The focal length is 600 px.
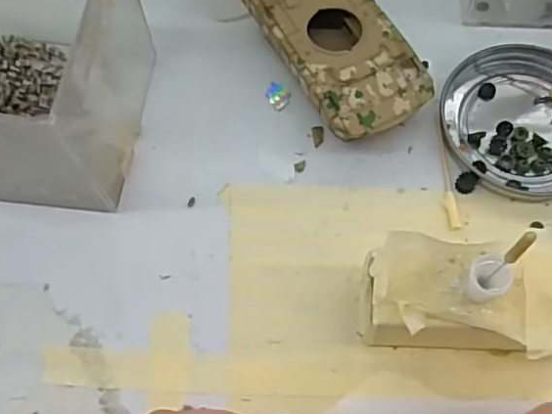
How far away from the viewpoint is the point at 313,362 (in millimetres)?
235

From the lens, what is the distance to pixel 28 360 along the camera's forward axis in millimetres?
243

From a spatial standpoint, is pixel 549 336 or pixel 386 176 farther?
pixel 386 176

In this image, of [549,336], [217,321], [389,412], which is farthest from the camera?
[217,321]

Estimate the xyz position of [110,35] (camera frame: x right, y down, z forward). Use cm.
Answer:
(-6.2, -6.4, 24.3)

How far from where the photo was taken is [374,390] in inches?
8.93

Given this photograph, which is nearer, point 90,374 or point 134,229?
point 90,374

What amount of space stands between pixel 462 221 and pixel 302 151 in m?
0.08

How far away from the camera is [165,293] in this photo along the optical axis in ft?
0.82

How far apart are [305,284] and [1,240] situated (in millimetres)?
129

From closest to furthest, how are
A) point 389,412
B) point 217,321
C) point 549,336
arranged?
point 549,336
point 389,412
point 217,321

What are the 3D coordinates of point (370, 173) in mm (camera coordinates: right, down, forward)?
(43, -15, 270)

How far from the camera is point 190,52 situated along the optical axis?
304mm

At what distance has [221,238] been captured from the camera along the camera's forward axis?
0.26 metres

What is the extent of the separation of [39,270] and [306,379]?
4.68 inches

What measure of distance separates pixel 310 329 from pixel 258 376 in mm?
28

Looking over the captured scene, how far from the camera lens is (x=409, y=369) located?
0.23 m

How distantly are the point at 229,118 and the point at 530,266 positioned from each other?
0.490 ft

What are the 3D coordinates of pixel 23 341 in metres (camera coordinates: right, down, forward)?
(-0.098, 0.053, 0.246)

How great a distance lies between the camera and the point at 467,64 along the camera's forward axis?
28.3 cm

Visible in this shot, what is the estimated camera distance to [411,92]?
26.3 centimetres

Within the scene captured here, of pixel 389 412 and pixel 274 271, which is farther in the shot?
pixel 274 271

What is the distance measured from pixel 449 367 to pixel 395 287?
48 mm
